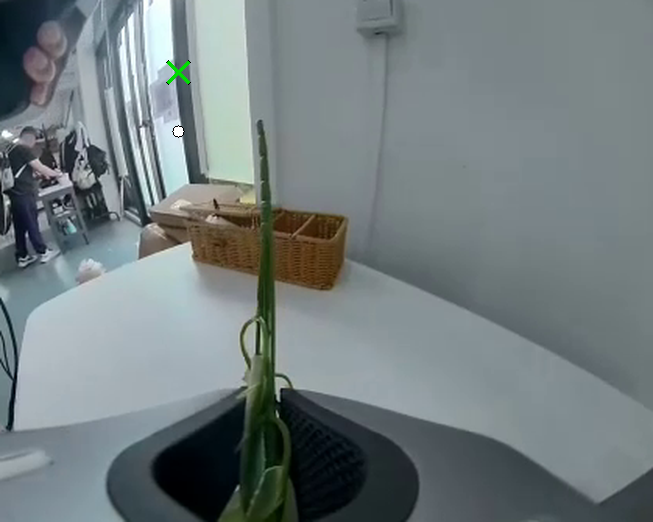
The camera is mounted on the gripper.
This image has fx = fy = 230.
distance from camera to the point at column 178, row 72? Roughly 105.1 centimetres
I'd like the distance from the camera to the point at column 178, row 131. Roughly 136.5 centimetres
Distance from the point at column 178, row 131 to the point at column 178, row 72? Roughly 43.3 centimetres
